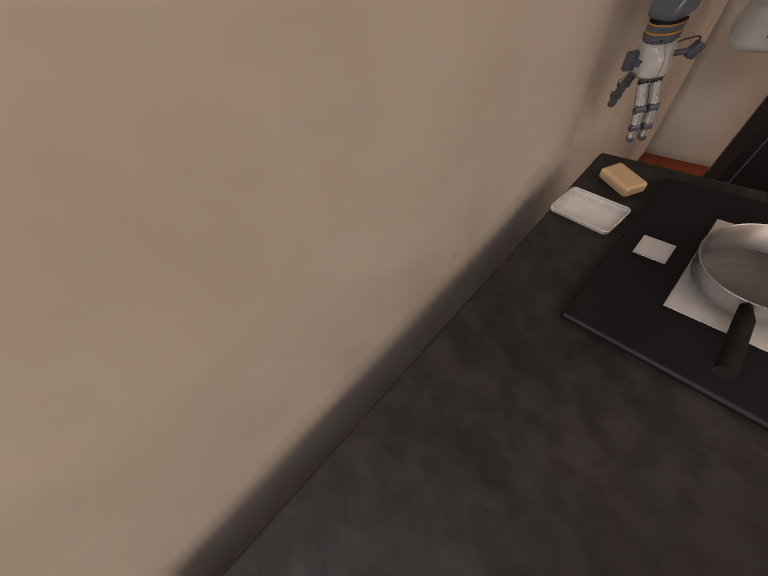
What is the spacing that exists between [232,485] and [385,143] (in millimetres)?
579

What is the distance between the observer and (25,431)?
0.762 ft

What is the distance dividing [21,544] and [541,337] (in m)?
0.69

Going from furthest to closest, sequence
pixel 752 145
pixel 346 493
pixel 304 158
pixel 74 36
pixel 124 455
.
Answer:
1. pixel 752 145
2. pixel 346 493
3. pixel 124 455
4. pixel 304 158
5. pixel 74 36

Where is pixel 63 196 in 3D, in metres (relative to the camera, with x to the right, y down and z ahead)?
(-0.200, -0.057, 0.181)

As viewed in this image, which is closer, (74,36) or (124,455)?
(74,36)

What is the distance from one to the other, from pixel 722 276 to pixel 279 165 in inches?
27.93

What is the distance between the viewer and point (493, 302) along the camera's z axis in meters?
0.58

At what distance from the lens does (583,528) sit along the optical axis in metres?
0.38

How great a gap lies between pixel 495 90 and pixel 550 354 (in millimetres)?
433

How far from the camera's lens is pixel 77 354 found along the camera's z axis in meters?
0.23

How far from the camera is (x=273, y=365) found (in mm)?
403

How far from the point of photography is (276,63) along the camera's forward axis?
0.22 m

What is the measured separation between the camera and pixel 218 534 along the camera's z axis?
1.764 ft

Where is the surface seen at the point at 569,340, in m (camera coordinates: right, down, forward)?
(0.323, 0.092, 0.507)

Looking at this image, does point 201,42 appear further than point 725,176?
No

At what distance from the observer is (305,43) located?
0.23 metres

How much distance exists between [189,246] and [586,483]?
559mm

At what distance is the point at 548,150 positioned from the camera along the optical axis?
0.71 meters

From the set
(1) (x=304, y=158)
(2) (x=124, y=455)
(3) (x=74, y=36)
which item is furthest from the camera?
(2) (x=124, y=455)

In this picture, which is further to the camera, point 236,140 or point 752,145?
point 752,145

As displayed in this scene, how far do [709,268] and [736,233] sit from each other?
0.231 ft

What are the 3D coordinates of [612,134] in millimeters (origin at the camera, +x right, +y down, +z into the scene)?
(840, -564, 1069)
